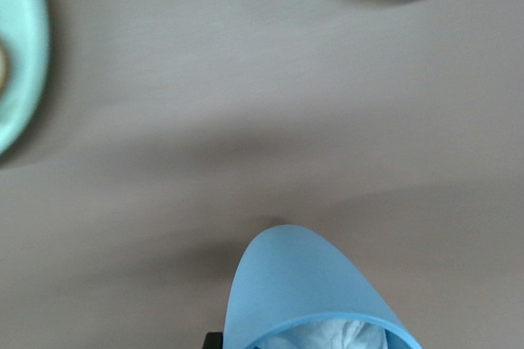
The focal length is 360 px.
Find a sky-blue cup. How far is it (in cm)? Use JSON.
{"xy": [294, 279], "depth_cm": 14.7}
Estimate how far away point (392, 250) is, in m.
0.273
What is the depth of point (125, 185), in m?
0.250
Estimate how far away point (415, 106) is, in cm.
23.6
